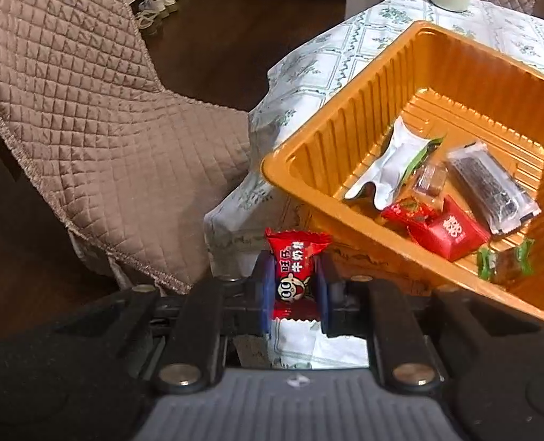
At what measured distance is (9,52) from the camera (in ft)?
1.665

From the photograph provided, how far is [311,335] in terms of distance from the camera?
248mm

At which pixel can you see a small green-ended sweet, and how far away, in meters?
(504,261), 0.253 meters

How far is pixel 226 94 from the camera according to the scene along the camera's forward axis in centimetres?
155.3

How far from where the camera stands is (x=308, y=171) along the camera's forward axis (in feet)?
0.900

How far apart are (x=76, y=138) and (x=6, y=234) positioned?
0.670 meters

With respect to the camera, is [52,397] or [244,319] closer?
[52,397]

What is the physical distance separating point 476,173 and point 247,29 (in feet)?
6.109

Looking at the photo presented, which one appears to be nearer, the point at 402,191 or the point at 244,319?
the point at 244,319

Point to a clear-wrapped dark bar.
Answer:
(493, 188)

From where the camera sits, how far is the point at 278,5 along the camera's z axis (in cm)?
202.4

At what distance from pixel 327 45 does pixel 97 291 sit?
898 millimetres

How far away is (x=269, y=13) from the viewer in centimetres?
197.0

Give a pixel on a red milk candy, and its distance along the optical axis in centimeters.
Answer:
(295,269), 14.3 centimeters

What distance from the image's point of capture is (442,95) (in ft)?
1.251

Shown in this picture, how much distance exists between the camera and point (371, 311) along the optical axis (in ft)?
0.293

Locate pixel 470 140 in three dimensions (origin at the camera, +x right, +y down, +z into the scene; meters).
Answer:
(0.191, -0.073, 0.345)

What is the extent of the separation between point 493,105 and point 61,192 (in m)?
0.731

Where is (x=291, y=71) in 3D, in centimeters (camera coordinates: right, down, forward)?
(2.2, -17.5, 44.6)

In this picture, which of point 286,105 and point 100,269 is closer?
point 286,105
